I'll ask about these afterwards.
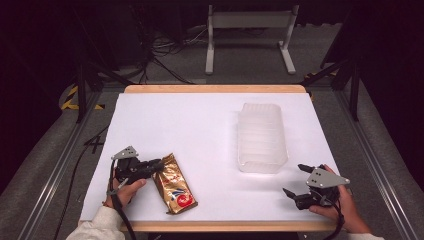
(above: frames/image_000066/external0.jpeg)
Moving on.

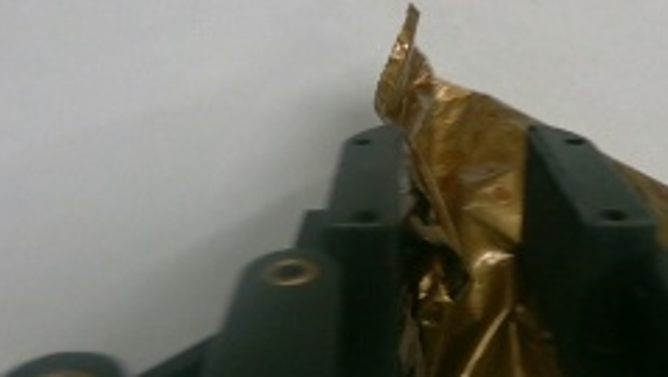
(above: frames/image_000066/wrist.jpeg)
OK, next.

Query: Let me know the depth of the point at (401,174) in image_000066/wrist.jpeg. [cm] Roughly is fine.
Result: approximately 9 cm
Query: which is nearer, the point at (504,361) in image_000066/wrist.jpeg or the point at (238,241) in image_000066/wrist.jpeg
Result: the point at (504,361) in image_000066/wrist.jpeg
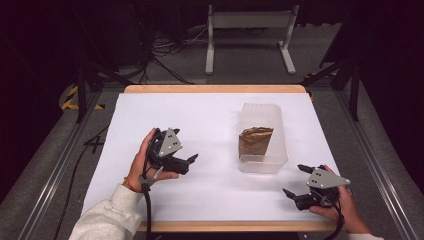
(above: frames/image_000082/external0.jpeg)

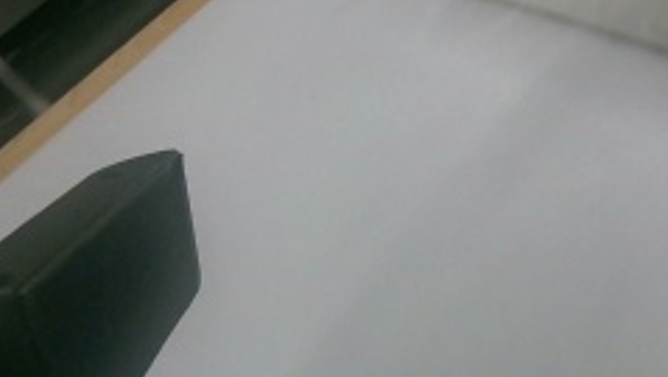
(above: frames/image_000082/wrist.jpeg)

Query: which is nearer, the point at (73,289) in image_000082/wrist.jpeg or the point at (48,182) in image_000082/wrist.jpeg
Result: the point at (73,289) in image_000082/wrist.jpeg
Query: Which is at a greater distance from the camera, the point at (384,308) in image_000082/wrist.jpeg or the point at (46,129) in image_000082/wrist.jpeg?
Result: the point at (46,129) in image_000082/wrist.jpeg
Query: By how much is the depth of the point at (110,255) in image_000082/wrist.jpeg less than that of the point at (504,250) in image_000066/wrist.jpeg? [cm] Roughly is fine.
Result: 2 cm
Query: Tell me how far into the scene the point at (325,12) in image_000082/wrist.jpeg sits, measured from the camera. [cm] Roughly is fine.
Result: approximately 37 cm
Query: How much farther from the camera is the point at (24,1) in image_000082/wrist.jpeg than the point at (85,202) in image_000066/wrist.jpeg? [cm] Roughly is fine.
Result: 145 cm
